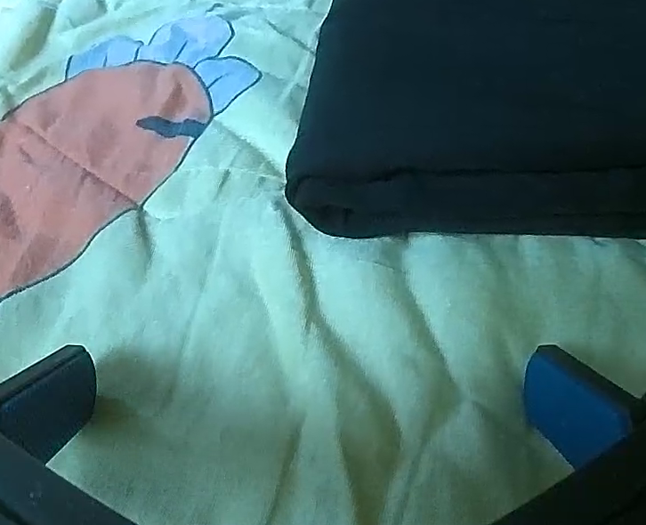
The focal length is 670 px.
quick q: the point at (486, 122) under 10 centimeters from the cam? No.
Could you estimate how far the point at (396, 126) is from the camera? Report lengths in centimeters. 18.8 centimeters.
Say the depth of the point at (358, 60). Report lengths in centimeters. 22.7 centimeters.
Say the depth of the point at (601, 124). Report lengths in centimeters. 18.4 centimeters.
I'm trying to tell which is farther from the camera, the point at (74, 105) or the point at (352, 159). The point at (74, 105).
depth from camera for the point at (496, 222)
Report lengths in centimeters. 18.5 centimeters.
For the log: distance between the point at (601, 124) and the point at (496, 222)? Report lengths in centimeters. 4.5 centimeters.
